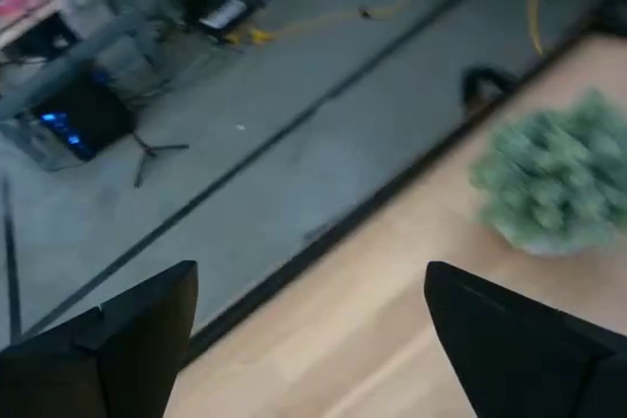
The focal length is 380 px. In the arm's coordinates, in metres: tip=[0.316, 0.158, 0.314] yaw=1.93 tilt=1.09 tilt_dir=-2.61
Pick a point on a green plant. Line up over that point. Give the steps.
Green plant: pixel (554, 172)
Going straight down, the gripper lands: below the picture
Offset right in the picture ≈ 0.180 m
Offset up in the picture ≈ 0.173 m
Picture right, in the arm's axes = (cos(yaw), sin(yaw)) = (cos(1.93), sin(1.93)) = (-0.352, 0.936)
Picture up, in the arm's axes = (-sin(yaw), cos(yaw)) = (-0.936, -0.352)
Move = offset right × picture right + offset up × picture up = 0.180 × (-0.352, 0.936) + 0.173 × (-0.936, -0.352) = (-0.225, 0.108) m
New position = tip + move = (0.316, 0.158) + (-0.225, 0.108) = (0.091, 0.266) m
Length of the move = √((-0.225)² + 0.108²) = 0.250 m
Lined up before the move (within 0.02 m)? 0.250 ≥ 0.02, so no
